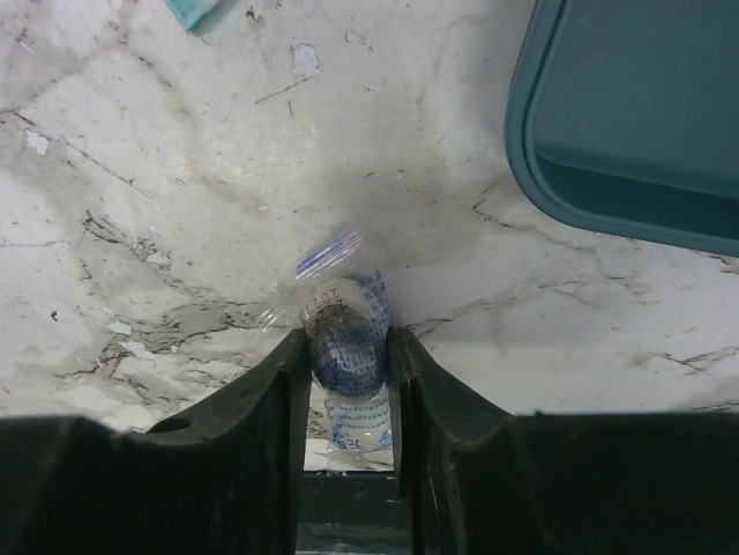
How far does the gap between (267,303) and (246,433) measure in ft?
0.281

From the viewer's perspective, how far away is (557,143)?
0.114 meters

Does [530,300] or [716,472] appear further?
[530,300]

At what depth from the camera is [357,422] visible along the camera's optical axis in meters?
0.152

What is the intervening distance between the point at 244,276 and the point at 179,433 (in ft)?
0.275

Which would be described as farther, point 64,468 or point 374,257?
point 374,257

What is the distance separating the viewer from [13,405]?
0.640 ft

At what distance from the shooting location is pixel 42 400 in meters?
0.192

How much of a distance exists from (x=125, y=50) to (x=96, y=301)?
87 mm

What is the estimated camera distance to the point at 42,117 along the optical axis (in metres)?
0.124

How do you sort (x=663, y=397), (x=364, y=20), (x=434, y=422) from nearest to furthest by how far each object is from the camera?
(x=434, y=422)
(x=364, y=20)
(x=663, y=397)

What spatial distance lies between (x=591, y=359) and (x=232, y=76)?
0.459ft

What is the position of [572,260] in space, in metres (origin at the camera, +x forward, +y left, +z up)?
(0.133, -0.059, 0.006)

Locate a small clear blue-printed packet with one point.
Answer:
[344, 325]

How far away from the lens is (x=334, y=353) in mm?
134

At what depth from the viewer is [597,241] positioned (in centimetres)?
12.9

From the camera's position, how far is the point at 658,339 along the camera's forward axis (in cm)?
14.6

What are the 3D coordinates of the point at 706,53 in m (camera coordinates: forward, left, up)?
(0.100, -0.075, 0.050)
